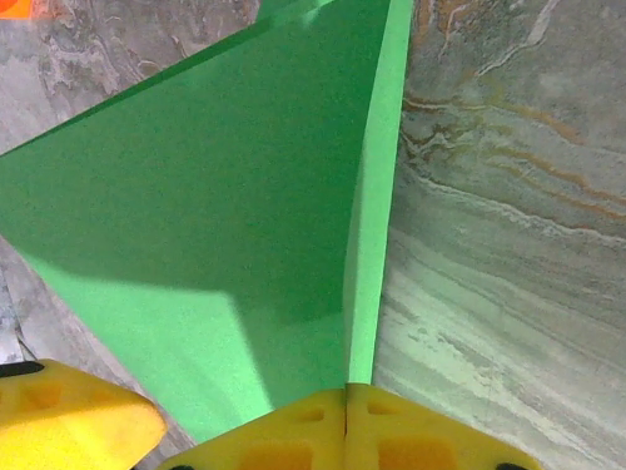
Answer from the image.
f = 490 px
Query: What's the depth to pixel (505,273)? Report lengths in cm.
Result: About 9.9 cm
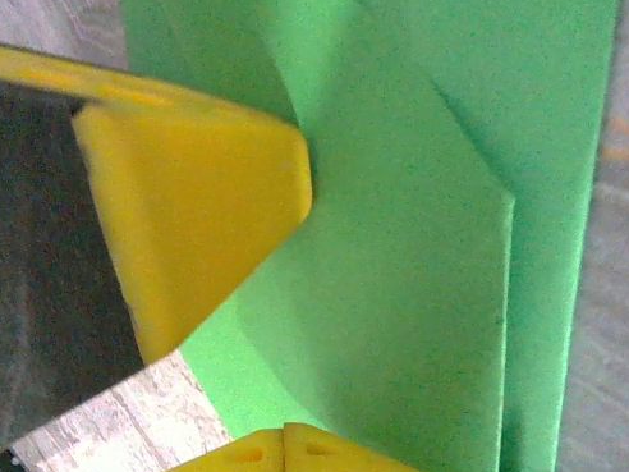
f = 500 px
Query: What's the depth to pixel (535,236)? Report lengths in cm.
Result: About 6.7 cm
